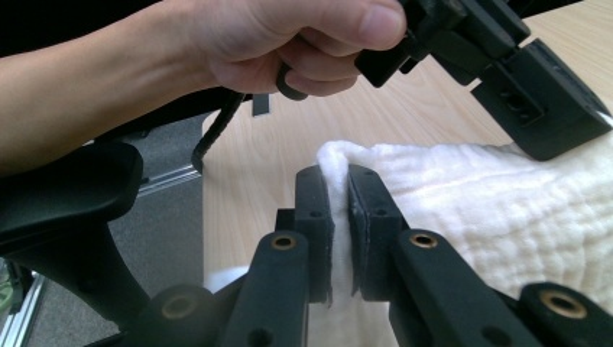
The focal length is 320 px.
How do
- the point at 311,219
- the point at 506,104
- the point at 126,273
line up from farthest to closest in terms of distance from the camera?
the point at 126,273
the point at 506,104
the point at 311,219

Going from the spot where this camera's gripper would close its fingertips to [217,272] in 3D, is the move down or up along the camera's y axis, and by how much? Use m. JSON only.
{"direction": "down", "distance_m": 0.070}

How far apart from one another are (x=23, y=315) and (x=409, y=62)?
4.464 feet

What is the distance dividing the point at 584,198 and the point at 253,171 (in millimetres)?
248

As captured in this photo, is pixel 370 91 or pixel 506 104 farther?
pixel 370 91

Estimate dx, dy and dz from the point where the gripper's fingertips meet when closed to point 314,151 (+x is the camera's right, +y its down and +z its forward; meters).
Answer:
(0.000, -0.028, 0.197)

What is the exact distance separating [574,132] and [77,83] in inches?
11.10

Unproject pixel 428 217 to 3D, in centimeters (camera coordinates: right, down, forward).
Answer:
(4.5, 1.6, 11.4)

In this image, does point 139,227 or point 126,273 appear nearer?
point 126,273

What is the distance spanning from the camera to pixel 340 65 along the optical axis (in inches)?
6.51

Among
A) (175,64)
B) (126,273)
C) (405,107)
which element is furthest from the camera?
(126,273)

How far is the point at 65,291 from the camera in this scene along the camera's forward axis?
1.04 metres

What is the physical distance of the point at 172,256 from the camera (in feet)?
3.45

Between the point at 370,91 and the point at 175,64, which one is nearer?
the point at 175,64

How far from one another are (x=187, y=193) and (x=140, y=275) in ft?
1.11

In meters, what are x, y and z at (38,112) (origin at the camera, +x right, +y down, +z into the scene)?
(-0.192, -0.044, 0.224)

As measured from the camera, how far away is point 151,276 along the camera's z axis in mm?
1016

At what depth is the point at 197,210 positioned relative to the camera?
116.2cm

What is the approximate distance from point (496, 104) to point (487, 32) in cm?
3.2

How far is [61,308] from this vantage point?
1.00 meters

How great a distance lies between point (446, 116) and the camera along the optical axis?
0.31 metres

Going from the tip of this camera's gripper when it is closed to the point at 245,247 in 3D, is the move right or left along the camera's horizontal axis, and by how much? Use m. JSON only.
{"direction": "left", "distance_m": 0.057}

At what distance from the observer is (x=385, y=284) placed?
77 mm

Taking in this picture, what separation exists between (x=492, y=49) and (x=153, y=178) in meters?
1.40

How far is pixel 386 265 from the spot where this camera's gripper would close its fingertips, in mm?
41

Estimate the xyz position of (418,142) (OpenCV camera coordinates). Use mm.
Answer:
(104, -28, 290)

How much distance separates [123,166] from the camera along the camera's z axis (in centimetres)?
27.5
